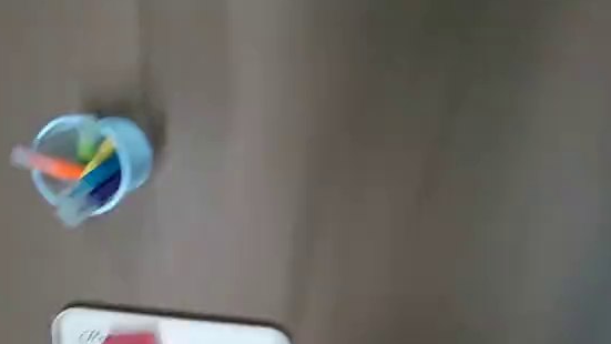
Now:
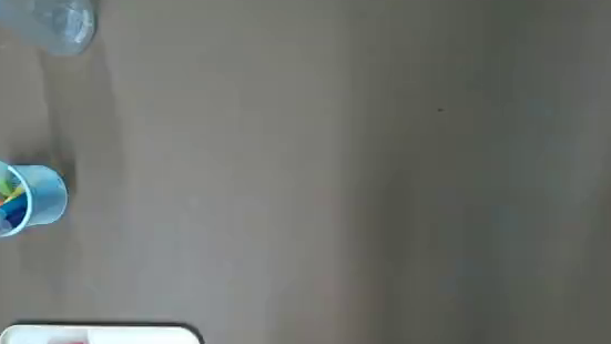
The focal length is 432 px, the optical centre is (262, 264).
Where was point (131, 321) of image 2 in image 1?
[211, 315]
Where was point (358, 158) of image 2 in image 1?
[514, 154]
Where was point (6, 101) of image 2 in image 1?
[83, 31]
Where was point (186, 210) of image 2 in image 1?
[297, 194]
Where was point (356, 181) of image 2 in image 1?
[505, 182]
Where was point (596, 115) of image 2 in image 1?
out of view
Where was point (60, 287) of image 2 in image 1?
[131, 270]
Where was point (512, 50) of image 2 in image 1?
out of view
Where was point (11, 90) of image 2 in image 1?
[92, 17]
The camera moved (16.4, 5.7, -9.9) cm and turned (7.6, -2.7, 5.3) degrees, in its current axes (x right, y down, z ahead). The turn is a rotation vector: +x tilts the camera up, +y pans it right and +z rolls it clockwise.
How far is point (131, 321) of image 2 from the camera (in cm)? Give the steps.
Match in image 1: (211, 315)
Lens distortion: small
Without the rotation = (211, 315) rotated by (-7.6, 2.7, -5.3) degrees = (238, 378)
Shift in x = 238 - 131 = 107 px
Pixels from centre = 238 - 262 = -24 px
Depth = (focal length * move right - pixels from centre * move ahead) / shift = (432 * 16.4 - (-24) * (-9.9)) / 107 = (7084.8 - 237.6) / 107 = 6847.2 / 107 = 64.0 cm
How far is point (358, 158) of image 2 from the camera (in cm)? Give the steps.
Match in image 1: (514, 154)
Lens distortion: small
Without the rotation = (514, 154) rotated by (-7.6, 2.7, -5.3) degrees = (526, 188)
Shift in x = 526 - 358 = 168 px
Pixels from centre = 526 - 262 = 264 px
Depth = (focal length * move right - pixels from centre * move ahead) / shift = (432 * 16.4 - 264 * (-9.9)) / 168 = (7084.8 - (-2613.6)) / 168 = 9698.4 / 168 = 57.7 cm
